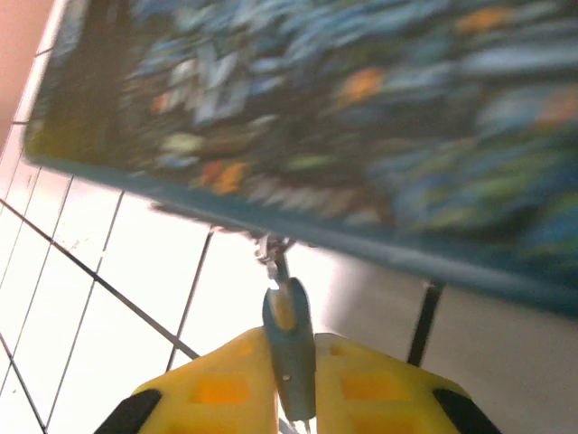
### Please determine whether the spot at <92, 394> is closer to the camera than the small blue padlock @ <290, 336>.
No

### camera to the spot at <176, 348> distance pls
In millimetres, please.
158 millimetres

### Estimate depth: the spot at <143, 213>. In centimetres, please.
20.5 centimetres

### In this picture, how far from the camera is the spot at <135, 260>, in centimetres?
19.8 centimetres

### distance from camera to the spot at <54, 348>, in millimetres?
238 millimetres

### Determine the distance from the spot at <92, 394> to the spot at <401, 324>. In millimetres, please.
182 millimetres

